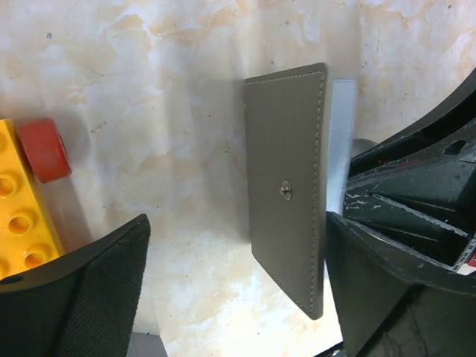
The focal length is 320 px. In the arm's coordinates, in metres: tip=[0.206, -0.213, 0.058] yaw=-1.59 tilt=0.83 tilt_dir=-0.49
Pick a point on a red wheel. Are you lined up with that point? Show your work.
Red wheel: pixel (43, 146)
Where the gripper would land if lowered vertically: (202, 200)
Offset right in the picture ≈ -0.077 m
Offset up in the picture ≈ 0.035 m
Picture right, in the arm's axes = (cos(yaw), sin(yaw)) = (cos(-1.59), sin(-1.59)) = (-0.019, -1.000)
Picture up, in the arm's axes = (-sin(yaw), cos(yaw)) = (1.000, -0.019)
Move = offset right × picture right + offset up × picture up = -0.077 × (-0.019, -1.000) + 0.035 × (1.000, -0.019) = (0.036, 0.076) m
New position = tip + move = (0.206, -0.213) + (0.036, 0.076) = (0.242, -0.137) m
Length of the move = √(0.036² + 0.076²) = 0.084 m
Lined up (within 0.02 m)? 0.084 ≥ 0.02, so no
